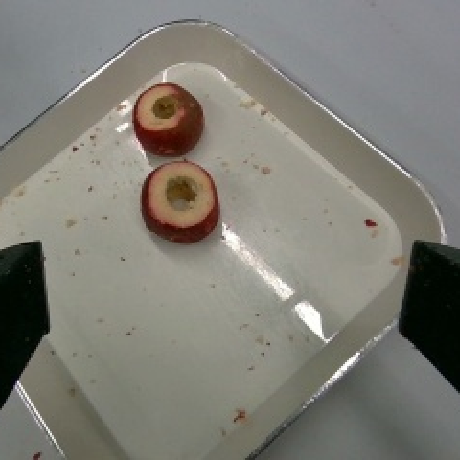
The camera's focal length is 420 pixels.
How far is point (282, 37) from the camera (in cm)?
19.2
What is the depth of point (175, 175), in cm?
15.3
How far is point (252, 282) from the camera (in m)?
0.157
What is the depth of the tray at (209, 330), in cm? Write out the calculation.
True size ≈ 15.3 cm
Opposite edges: (21, 389), (342, 122)
Size in the image = √((342 − 21)² + (389 − 122)²) = 418 px
Distance = focal length × true size / size in the image = 420 × 15.3 / 418 = 15.4 cm
